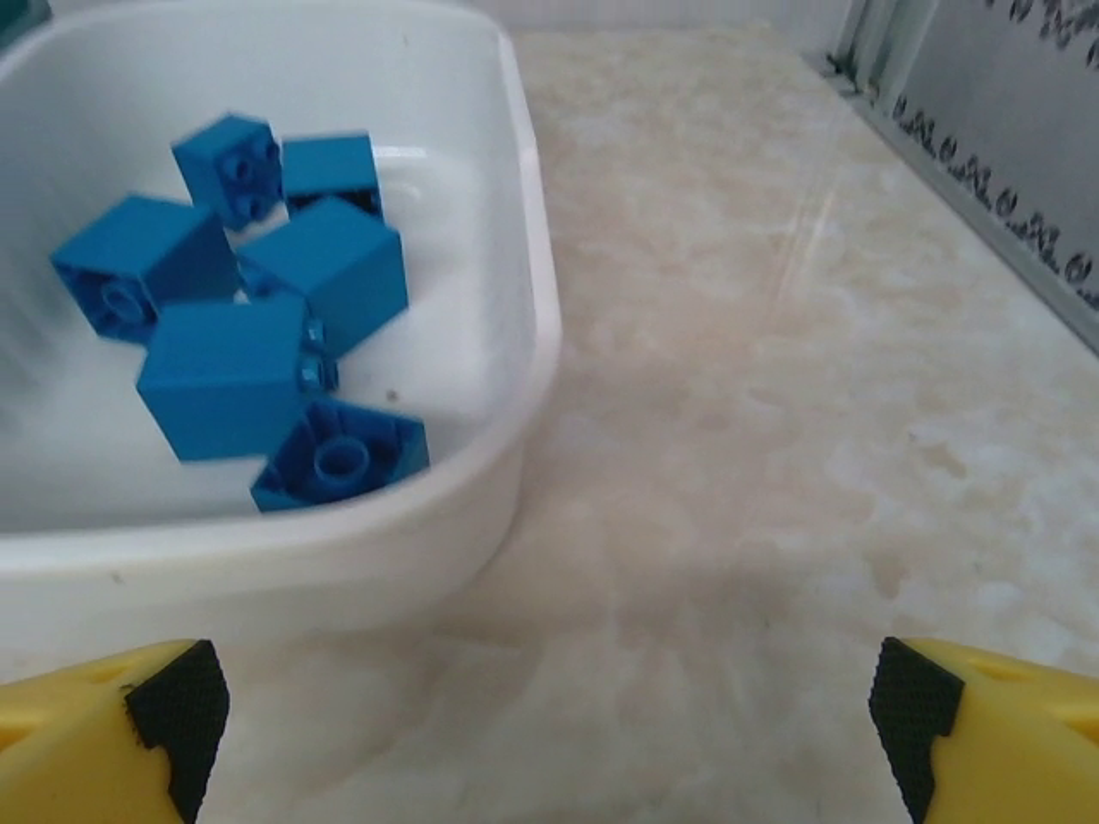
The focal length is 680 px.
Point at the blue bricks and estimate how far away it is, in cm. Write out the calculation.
Location: (260, 327)
Edges: (137, 387), (303, 373)
Size in the image = sqrt((303 - 137)**2 + (387 - 373)**2) = 167 px
Physical size ~ 4.0 cm
Distance from the camera = focal length * physical size / size in the image = 680 * 4.0 / 167 = 16.3 cm
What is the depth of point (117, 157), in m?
0.26
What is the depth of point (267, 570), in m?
0.11
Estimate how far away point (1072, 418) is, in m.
0.22
